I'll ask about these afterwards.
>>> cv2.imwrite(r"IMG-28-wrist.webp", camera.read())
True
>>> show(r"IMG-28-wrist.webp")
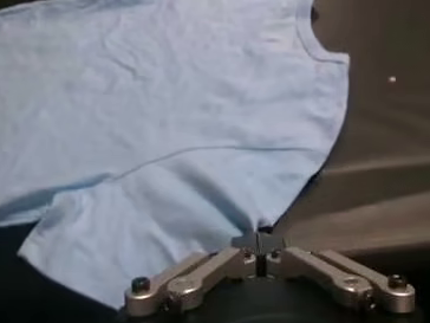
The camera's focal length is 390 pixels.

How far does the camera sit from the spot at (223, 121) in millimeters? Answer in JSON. {"estimate_mm": 348}
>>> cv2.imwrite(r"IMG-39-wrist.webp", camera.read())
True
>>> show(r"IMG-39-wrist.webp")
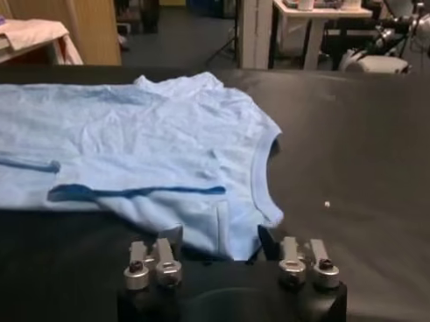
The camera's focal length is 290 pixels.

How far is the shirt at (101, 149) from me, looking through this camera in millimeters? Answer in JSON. {"estimate_mm": 359}
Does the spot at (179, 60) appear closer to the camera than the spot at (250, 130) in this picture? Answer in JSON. {"estimate": false}
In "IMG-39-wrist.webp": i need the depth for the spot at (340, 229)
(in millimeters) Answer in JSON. {"estimate_mm": 260}
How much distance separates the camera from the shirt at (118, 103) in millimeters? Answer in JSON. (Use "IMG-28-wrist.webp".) {"estimate_mm": 392}
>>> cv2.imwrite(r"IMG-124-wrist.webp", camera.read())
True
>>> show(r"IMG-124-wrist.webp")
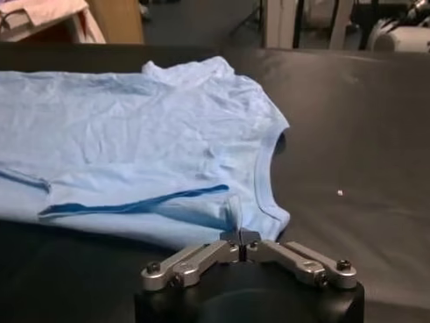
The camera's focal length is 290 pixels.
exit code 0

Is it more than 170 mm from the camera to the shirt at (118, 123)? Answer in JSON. {"estimate": true}
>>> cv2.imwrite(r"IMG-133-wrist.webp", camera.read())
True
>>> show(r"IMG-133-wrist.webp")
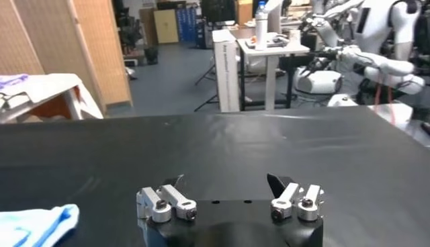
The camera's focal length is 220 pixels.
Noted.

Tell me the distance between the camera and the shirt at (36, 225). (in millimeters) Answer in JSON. {"estimate_mm": 281}
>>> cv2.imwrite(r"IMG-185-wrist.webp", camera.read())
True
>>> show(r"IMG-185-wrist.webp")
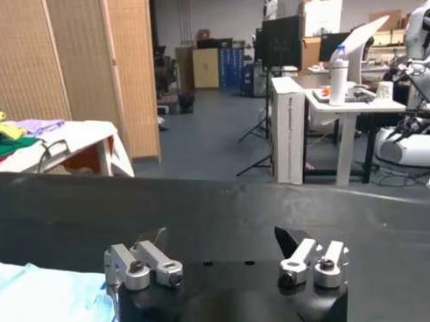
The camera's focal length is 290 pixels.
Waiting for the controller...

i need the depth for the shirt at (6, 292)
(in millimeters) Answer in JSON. {"estimate_mm": 360}
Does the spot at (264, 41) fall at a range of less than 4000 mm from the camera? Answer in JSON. {"estimate": true}
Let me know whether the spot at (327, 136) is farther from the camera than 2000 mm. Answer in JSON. {"estimate": true}
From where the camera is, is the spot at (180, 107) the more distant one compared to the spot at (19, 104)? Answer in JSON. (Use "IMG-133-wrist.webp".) {"estimate": true}
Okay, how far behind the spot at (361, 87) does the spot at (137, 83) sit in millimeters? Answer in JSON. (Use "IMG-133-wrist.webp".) {"estimate_mm": 1827}
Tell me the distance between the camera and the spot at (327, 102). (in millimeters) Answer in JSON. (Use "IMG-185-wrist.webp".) {"estimate_mm": 1378}
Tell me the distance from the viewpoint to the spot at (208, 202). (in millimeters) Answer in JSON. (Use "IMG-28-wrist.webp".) {"estimate_mm": 290}
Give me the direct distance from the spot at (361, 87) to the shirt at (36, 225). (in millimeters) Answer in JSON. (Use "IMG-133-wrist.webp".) {"estimate_mm": 2212}
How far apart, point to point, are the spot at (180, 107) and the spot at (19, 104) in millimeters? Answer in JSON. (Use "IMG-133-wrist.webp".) {"estimate_mm": 1853}
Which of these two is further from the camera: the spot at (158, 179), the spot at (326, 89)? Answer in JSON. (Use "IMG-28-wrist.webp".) {"estimate": "spot at (326, 89)"}
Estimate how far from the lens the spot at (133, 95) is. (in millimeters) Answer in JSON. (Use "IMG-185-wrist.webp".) {"estimate_mm": 2549}
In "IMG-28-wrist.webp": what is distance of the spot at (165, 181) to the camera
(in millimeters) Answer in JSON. {"estimate_mm": 309}
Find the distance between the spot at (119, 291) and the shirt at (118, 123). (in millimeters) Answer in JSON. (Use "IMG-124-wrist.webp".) {"estimate_mm": 231}
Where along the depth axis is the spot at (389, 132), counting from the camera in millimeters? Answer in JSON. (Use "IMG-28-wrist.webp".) {"estimate_mm": 317}
